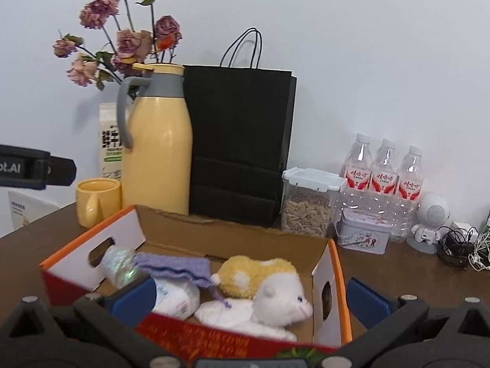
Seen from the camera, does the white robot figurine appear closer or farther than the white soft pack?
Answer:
farther
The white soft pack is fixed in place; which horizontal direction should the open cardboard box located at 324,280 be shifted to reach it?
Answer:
left
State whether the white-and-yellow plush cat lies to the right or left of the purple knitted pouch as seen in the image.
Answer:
right
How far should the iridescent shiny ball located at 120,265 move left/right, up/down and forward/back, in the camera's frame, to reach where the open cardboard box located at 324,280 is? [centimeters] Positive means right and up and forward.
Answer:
(26.3, -2.5, 4.4)
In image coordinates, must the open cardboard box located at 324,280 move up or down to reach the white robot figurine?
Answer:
up
